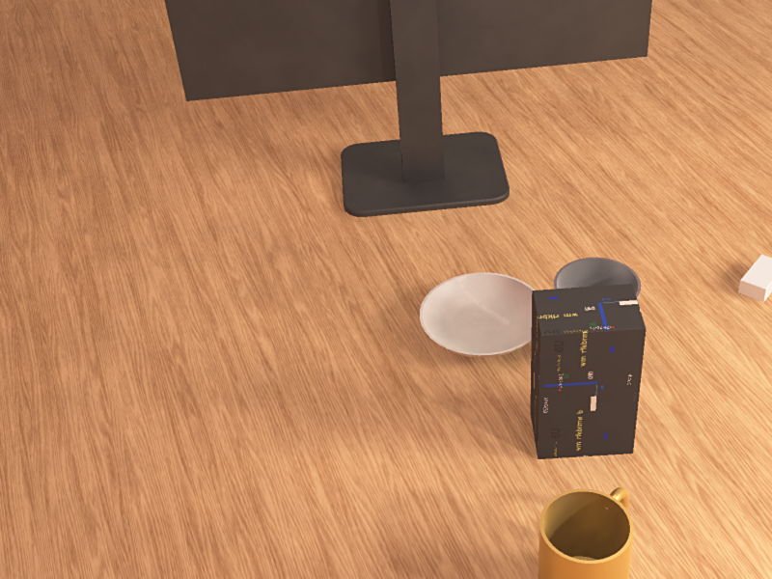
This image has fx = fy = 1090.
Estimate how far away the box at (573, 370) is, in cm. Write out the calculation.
Real size ≈ 10.3 cm
Endpoints: (530, 370), (640, 372)
Apparent size = √((640 − 530)² + (372 − 370)²) = 110 px
Distance = focal length × real size / apparent size = 1090 × 10.3 / 110 = 102.1 cm
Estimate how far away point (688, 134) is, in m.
1.520
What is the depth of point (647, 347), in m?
1.198
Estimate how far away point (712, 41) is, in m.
1.722
